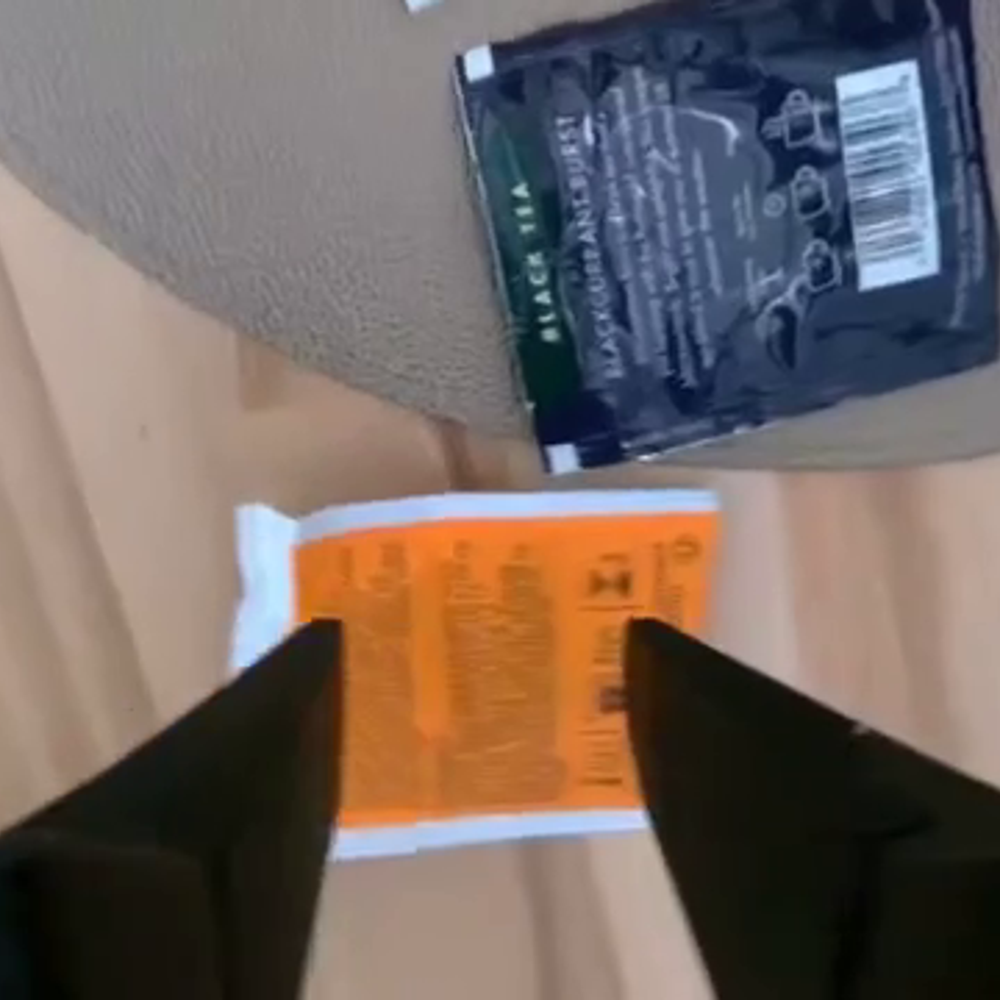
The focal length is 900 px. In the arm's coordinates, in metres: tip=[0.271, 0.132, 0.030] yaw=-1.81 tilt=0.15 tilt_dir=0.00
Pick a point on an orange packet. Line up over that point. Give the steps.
Orange packet: pixel (484, 584)
Going straight down, the gripper lands at: (480, 586)
Offset right in the picture ≈ 0.001 m
Offset up in the picture ≈ 0.000 m
Picture right, in the arm's axes = (cos(yaw), sin(yaw)) = (cos(-1.81), sin(-1.81)) = (-0.237, -0.972)
Picture up, in the arm's axes = (-sin(yaw), cos(yaw)) = (0.972, -0.237)
Move = offset right * picture right + offset up * picture up = 0.001 * (-0.237, -0.972) + 0.000 * (0.972, -0.237) = (0.000, -0.001) m
Goal = tip + move = (0.271, 0.132) + (0.000, -0.001) = (0.271, 0.131) m
Length of the move = sqrt(0.000^2 + (-0.001)^2) = 0.001 m
Already lined up (within 0.02 m)? 0.001 < 0.02, so yes
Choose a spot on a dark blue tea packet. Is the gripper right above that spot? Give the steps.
Dark blue tea packet: pixel (723, 143)
Going straight down, the gripper lands at: (480, 586)
Offset right in the picture ≈ 0.035 m
Offset up in the picture ≈ 0.066 m
Picture right, in the arm's axes = (cos(yaw), sin(yaw)) = (cos(-1.81), sin(-1.81)) = (-0.237, -0.972)
Picture up, in the arm's axes = (-sin(yaw), cos(yaw)) = (0.972, -0.237)
Move = offset right * picture right + offset up * picture up = 0.035 * (-0.237, -0.972) + 0.066 * (0.972, -0.237) = (0.056, -0.050) m
Goal = tip + move = (0.271, 0.132) + (0.056, -0.050) = (0.327, 0.082) m
Length of the move = sqrt(0.056^2 + (-0.050)^2) = 0.075 m
Lined up (within 0.02 m)? 0.075 >= 0.02, so no
